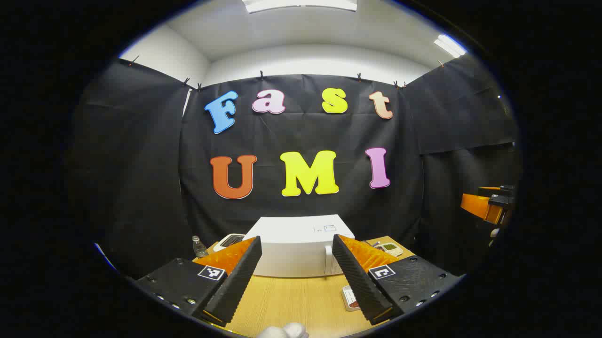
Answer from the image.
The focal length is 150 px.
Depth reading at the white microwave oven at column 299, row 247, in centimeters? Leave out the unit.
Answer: 43.7
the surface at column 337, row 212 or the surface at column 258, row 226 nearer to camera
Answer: surface at column 258, row 226
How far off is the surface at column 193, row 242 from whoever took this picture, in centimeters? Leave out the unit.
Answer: 43.3
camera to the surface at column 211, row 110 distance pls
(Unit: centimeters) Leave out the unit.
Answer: 83.1
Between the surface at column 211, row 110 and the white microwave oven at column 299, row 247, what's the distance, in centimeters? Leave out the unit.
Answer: 105.6
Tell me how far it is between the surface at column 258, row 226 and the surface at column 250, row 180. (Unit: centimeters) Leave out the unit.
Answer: 36.4
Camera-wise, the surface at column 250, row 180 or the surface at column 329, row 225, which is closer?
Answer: surface at column 329, row 225
